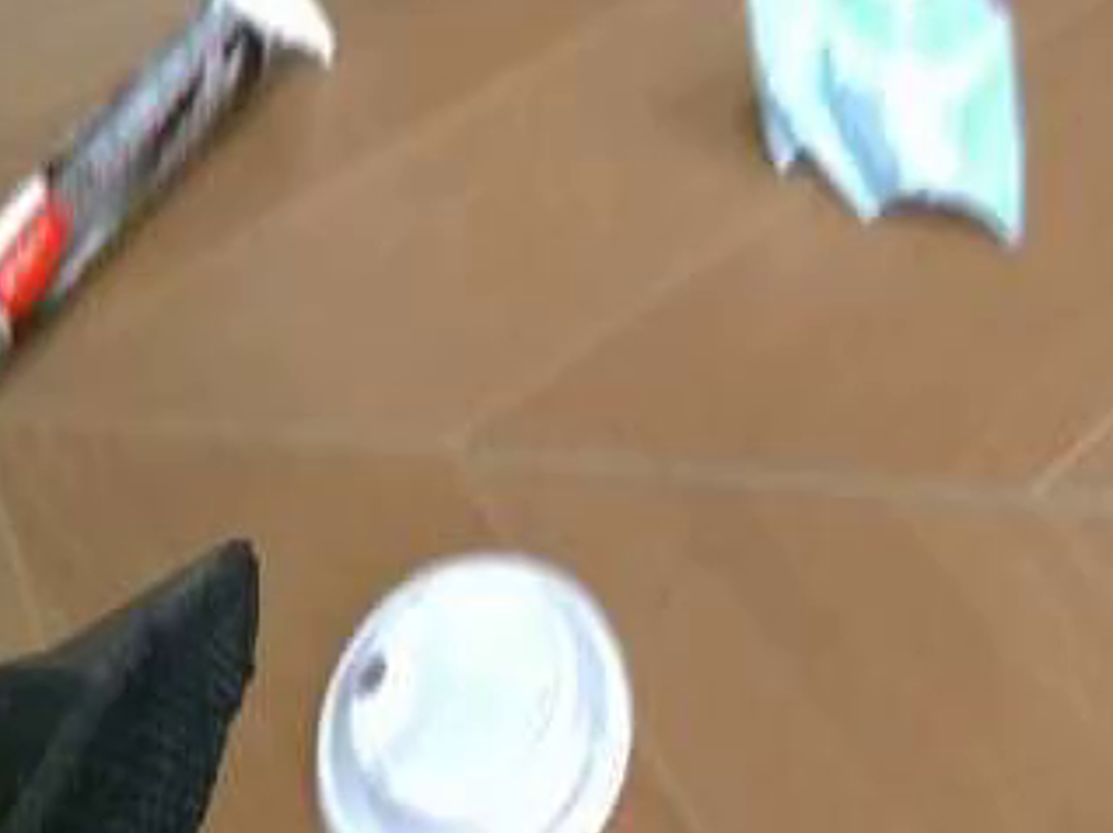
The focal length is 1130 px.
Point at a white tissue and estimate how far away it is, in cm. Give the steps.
Location: (887, 82)
Edge pixels: (757, 92), (1023, 92)
Apparent size = 1023 - 757 = 266 px
Real size ≈ 10.9 cm
Depth = focal length * real size / apparent size = 1130 * 10.9 / 266 = 46.3 cm
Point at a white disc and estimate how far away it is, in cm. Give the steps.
Location: (477, 726)
Edge pixels: (316, 740), (631, 740)
Apparent size = 631 - 316 = 315 px
Real size ≈ 9.5 cm
Depth = focal length * real size / apparent size = 1130 * 9.5 / 315 = 34.1 cm
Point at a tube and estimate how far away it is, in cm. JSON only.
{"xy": [117, 166], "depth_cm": 47.0}
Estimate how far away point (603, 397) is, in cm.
41.7
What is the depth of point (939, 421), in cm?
39.4
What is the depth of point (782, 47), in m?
0.444
